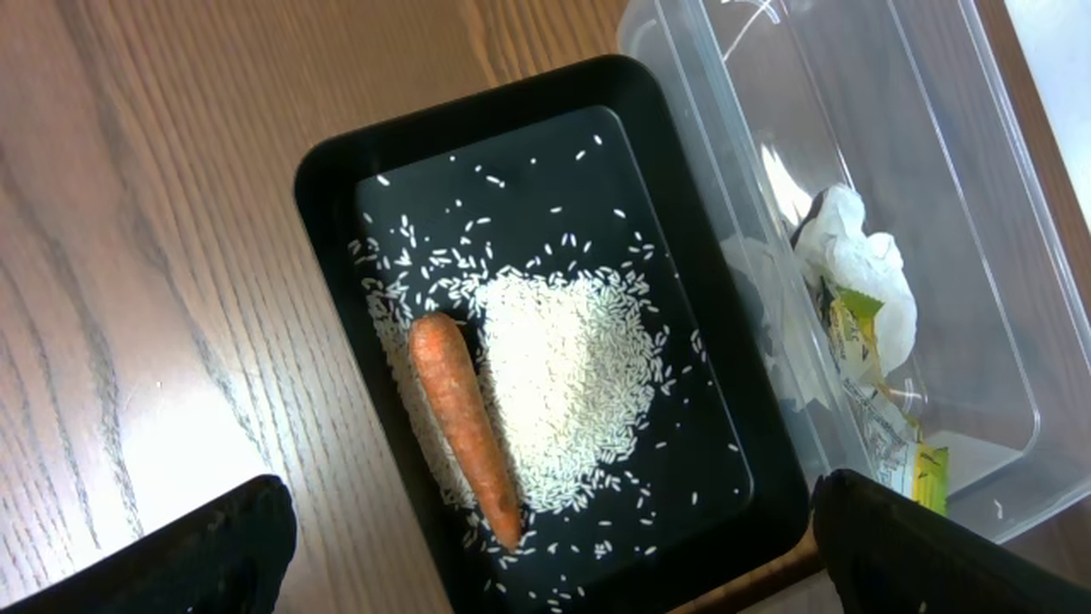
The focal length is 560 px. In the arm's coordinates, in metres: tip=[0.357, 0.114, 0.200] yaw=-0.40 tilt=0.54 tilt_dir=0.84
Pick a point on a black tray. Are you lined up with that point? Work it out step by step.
Black tray: pixel (539, 118)
Where the gripper would land: (475, 393)
Gap right in the image ≈ 0.033 m
Gap up in the image ≈ 0.148 m
Image right, in the arm's axes = (cos(yaw), sin(yaw)) = (cos(-0.40), sin(-0.40)) = (0.921, -0.389)
Image up, in the arm's axes = (-sin(yaw), cos(yaw)) = (0.389, 0.921)
Move = gap right * image right + gap up * image up = 0.033 * (0.921, -0.389) + 0.148 * (0.389, 0.921) = (0.088, 0.123) m
Target = tip + move = (0.357, 0.114) + (0.088, 0.123) = (0.445, 0.237) m
Distance to move = sqrt(0.088^2 + 0.123^2) = 0.151 m
Lined up (within 0.02 m)? 0.151 >= 0.02, so no
